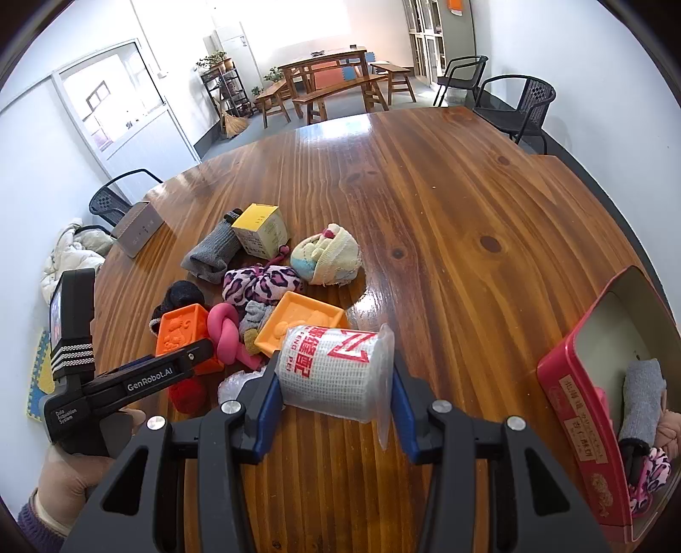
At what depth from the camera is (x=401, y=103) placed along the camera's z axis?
2.320 metres

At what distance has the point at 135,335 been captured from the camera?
0.979 feet

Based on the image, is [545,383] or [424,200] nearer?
[545,383]

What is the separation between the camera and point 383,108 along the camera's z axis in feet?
7.351

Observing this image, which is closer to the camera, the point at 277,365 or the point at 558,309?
the point at 277,365

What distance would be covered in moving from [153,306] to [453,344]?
391 mm

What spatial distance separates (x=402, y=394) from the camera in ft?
0.279

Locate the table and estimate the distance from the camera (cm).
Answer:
(447, 221), 29.4 cm

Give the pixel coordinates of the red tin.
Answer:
(574, 408)

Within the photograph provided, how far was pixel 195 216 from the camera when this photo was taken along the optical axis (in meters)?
0.433

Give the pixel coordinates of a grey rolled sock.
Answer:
(641, 400)

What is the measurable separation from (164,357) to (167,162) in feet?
9.043

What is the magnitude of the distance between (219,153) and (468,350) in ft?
10.356

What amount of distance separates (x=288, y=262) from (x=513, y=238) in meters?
0.276

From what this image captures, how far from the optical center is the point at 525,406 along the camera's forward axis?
16.5 centimetres

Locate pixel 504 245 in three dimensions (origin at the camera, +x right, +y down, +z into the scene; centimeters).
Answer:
(19.7, -5.3, 25.6)

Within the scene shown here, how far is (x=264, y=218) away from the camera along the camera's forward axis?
0.934ft

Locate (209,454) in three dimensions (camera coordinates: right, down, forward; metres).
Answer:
(-0.034, 0.043, 0.054)

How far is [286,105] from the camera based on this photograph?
9.449ft

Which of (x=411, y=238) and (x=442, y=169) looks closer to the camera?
(x=411, y=238)
